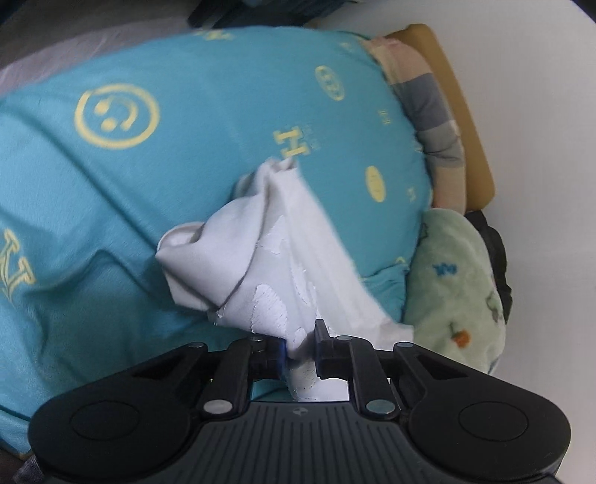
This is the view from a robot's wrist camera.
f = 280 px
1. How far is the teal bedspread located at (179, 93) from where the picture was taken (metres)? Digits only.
0.229
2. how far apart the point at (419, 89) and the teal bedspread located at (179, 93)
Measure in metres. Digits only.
0.730
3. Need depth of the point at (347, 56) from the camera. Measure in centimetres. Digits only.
50.5
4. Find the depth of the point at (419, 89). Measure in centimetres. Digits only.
66.4
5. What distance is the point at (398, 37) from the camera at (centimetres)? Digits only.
77.5
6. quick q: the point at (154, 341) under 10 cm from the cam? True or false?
false
